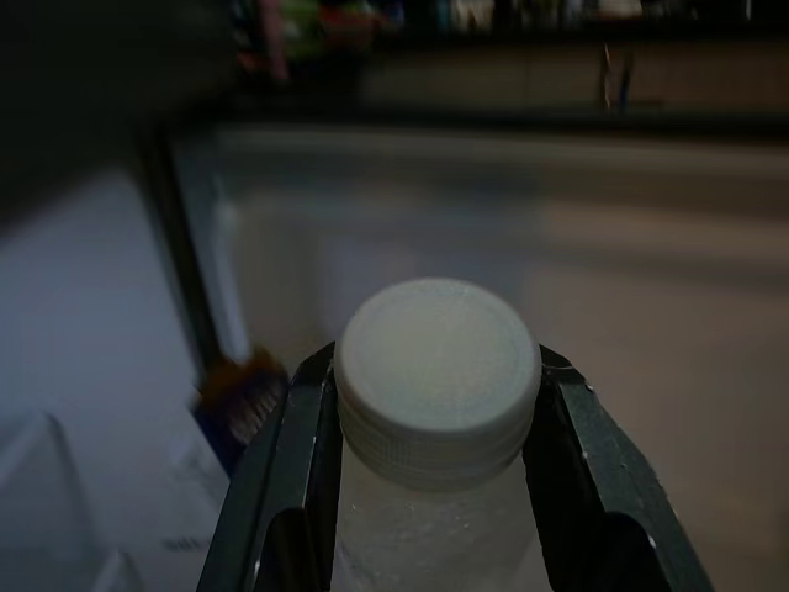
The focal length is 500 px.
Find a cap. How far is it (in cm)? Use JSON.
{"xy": [439, 371], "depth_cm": 8.1}
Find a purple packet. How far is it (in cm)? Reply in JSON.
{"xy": [241, 400], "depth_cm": 19.9}
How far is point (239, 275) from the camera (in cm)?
21.5
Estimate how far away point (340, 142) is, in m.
0.195
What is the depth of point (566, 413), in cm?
7.6
